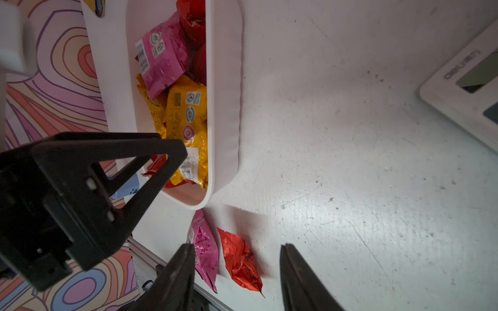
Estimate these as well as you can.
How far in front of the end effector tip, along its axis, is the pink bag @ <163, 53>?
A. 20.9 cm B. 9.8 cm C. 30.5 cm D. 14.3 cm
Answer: D
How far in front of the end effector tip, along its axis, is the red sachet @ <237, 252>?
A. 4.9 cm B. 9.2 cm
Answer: B
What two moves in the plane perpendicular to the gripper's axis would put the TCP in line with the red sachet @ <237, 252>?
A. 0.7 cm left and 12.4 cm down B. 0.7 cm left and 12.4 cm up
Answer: A
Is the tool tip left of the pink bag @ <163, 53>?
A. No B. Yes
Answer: A
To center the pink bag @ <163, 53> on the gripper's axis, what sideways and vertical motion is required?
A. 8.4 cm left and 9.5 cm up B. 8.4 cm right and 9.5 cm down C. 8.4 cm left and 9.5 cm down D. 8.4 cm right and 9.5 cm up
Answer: A
